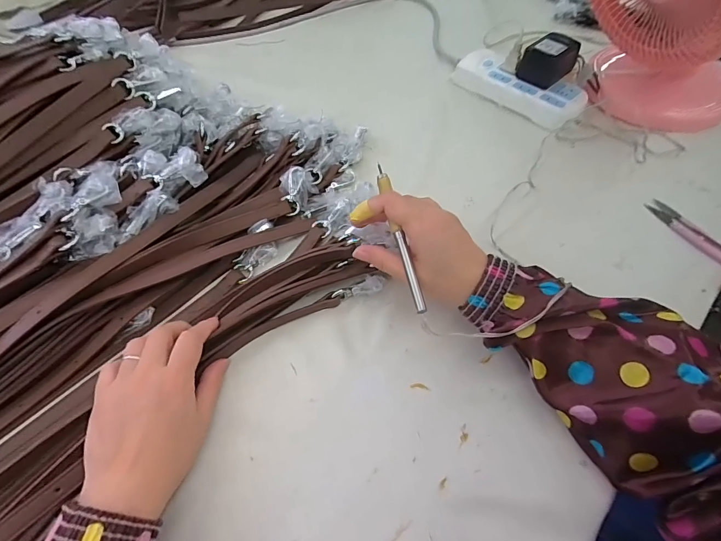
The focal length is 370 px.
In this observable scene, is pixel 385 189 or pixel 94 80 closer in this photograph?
pixel 385 189

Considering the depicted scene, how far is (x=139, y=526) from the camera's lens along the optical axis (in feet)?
0.741

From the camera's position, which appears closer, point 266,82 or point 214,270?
point 214,270

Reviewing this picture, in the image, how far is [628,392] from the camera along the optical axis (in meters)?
0.258

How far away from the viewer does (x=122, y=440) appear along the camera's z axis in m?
0.251

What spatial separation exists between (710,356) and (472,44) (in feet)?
1.894

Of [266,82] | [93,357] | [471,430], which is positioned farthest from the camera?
[266,82]

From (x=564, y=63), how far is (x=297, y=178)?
402 mm

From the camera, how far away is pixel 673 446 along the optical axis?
24.5cm

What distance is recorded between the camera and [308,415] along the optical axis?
1.012 feet

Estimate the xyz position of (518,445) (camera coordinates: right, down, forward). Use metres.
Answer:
(0.123, 0.136, 0.286)

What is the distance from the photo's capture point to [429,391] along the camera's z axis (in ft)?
1.044

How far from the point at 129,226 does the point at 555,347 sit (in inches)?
15.63

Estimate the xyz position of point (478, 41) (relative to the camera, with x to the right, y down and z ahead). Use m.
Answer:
(0.199, -0.386, 0.623)

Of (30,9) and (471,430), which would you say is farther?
(30,9)

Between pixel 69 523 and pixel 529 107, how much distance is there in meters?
0.611

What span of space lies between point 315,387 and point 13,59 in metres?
0.487

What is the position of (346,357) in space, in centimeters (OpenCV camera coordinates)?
(-1.2, 7.9, 33.5)

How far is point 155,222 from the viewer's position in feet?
1.208

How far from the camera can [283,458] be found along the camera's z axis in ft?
0.951

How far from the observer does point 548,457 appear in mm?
281

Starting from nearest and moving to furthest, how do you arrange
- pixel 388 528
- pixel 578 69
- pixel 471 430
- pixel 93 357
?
pixel 388 528, pixel 471 430, pixel 93 357, pixel 578 69

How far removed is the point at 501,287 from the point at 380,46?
1.778 ft
